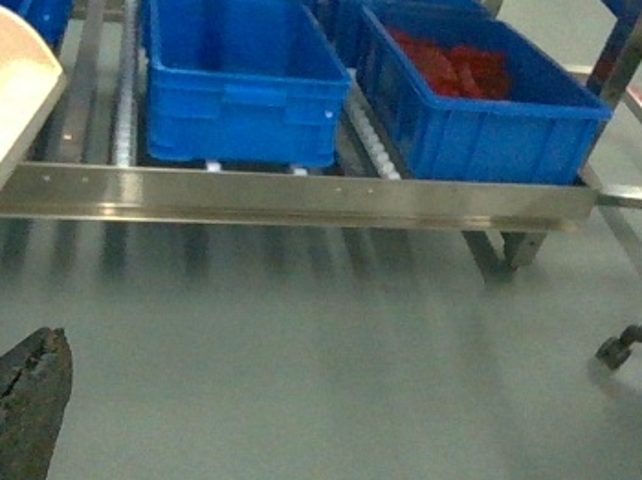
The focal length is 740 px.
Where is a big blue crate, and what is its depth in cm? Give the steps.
Pixel: (532, 136)
Opposite edges: (363, 89), (601, 101)
Size in pixels = √((601 - 363)² + (101 - 89)²) = 238 px
True size ≈ 49.3 cm
Distance = focal length × true size / size in pixels = 740 × 49.3 / 238 = 153.3 cm
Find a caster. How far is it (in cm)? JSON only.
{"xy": [615, 354], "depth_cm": 151.4}
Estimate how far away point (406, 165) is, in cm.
143.8
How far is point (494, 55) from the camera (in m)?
1.714
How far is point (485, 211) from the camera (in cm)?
141.2
